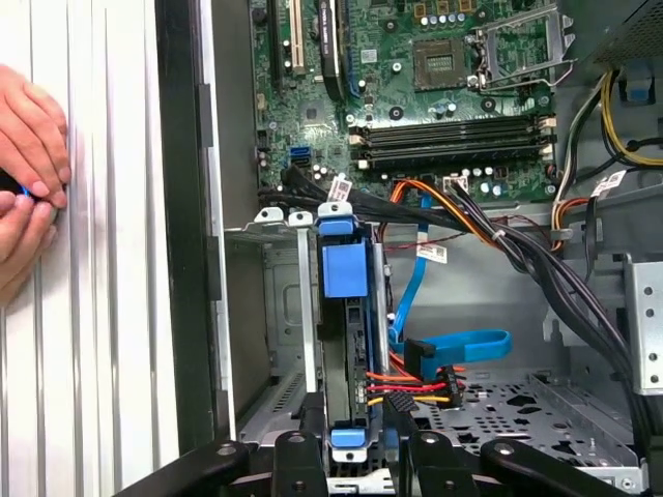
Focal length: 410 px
depth of the disk at (344, 343)
21.3 centimeters.
Depth estimate for the spot at (150, 77), please.
Looks like 39.7 centimeters.
Need depth of the spot at (221, 250) from the camera.
It's about 20.6 centimeters away.
Given the spot at (64, 111) and the spot at (380, 26), return the one farther from the camera.
The spot at (64, 111) is farther.
Tell me the distance from the viewpoint to the spot at (97, 53).
The camera is 40.4 centimeters from the spot at (97, 53).
Could you estimate how far the spot at (265, 44) is from the camera?
It's about 36.1 centimeters away.
What is the distance between the camera and the spot at (565, 198)?
The depth is 33.3 centimeters.
